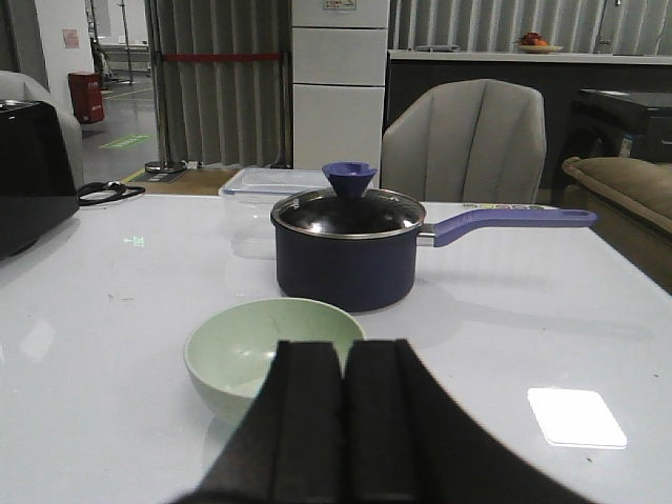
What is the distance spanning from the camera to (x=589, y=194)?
5.202ft

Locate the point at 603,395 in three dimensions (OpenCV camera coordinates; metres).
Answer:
(0.221, 0.118, 0.436)

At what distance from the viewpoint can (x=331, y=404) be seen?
0.303 ft

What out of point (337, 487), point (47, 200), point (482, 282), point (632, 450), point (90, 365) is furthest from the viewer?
point (47, 200)

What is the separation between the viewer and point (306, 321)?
45.6 centimetres

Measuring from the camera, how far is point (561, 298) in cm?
59.9

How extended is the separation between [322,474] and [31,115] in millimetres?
739

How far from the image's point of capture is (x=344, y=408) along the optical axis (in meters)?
0.094

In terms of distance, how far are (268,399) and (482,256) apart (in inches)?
25.43

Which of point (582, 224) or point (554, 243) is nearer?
point (582, 224)

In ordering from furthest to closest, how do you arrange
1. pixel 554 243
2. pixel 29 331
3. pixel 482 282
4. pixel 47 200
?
pixel 554 243 → pixel 47 200 → pixel 482 282 → pixel 29 331

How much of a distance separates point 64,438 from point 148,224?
45.6 centimetres

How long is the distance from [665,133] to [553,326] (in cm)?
150.2

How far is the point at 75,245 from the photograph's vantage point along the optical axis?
2.293 feet

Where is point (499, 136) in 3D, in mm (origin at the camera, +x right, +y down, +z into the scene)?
(477, -339, 1516)

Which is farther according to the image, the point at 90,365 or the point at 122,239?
the point at 122,239

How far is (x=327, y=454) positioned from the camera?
0.263ft

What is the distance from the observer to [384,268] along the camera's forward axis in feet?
1.755

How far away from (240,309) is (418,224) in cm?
21.4

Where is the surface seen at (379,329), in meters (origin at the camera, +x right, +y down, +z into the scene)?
(0.043, 0.078, 0.523)

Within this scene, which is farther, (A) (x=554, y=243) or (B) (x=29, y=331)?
(A) (x=554, y=243)

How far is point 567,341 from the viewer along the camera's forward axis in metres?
0.512

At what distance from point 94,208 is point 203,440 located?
59.2 centimetres
